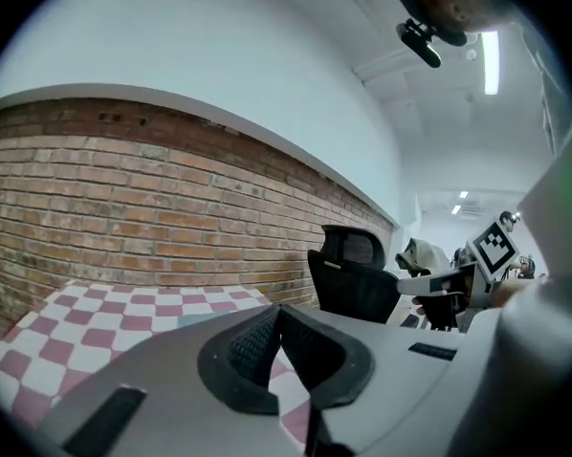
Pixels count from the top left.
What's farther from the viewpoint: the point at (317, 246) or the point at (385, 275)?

The point at (317, 246).

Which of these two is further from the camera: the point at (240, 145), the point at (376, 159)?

The point at (376, 159).

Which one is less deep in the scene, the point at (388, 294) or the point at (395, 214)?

The point at (388, 294).

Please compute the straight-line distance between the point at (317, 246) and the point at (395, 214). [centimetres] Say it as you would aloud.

One hundred fifty-seven centimetres.

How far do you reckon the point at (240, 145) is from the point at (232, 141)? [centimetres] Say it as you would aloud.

Four centimetres.

